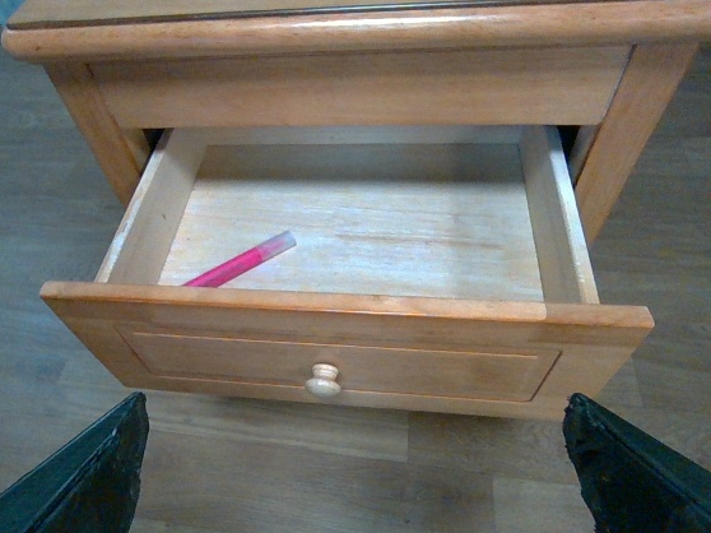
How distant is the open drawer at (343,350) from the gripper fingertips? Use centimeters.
23.1 centimeters

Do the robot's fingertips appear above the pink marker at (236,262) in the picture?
no

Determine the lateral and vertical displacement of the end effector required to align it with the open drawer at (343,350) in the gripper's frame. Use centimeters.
1.7 centimeters right and 12.8 centimeters down

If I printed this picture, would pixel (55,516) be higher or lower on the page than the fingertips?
lower

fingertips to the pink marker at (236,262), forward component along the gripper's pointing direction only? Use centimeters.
32.4 centimeters

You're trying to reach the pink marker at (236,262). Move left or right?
left

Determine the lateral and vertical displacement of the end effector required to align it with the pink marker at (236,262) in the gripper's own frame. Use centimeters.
6.9 centimeters left and 13.1 centimeters down

